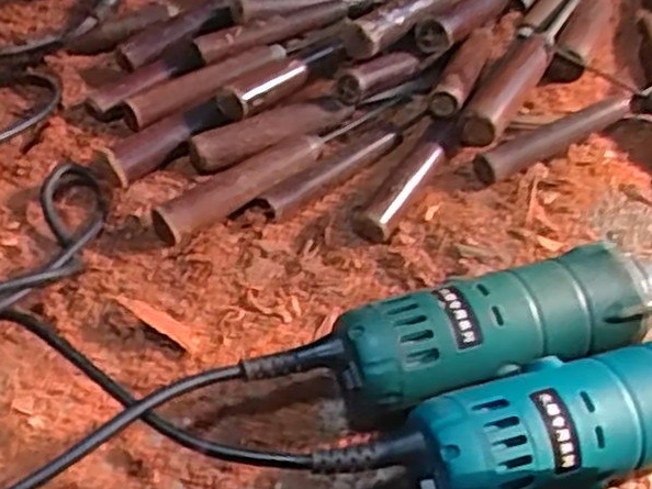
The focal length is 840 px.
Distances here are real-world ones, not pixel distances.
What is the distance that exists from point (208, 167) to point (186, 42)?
111 millimetres

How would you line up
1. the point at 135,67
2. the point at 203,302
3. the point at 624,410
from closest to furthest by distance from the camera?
the point at 624,410 → the point at 203,302 → the point at 135,67

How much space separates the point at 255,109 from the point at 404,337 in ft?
0.644

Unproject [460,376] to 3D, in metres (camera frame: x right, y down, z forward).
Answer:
(0.060, 0.059, 0.380)

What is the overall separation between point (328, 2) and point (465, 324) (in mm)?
306

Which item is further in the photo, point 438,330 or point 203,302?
point 203,302

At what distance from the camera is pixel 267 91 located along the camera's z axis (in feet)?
1.670

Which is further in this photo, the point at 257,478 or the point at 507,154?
the point at 507,154

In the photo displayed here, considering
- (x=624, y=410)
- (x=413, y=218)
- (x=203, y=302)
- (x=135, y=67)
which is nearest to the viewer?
(x=624, y=410)

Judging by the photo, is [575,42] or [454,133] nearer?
[454,133]

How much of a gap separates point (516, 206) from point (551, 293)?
4.40 inches

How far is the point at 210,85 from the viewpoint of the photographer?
53.2cm

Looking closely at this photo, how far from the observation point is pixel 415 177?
0.500 meters

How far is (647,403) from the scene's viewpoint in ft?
1.221

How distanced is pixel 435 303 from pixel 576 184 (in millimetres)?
180

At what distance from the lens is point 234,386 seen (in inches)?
15.99

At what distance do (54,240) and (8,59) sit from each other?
0.158 meters

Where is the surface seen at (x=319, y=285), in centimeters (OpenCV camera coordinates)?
(-0.3, 2.2, 45.7)

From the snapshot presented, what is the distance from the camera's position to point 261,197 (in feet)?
1.571

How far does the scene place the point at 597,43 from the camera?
24.07 inches

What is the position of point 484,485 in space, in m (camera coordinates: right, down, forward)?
(0.063, 0.096, 0.341)

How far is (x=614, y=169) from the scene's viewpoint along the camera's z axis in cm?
54.1

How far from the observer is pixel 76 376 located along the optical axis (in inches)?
16.01
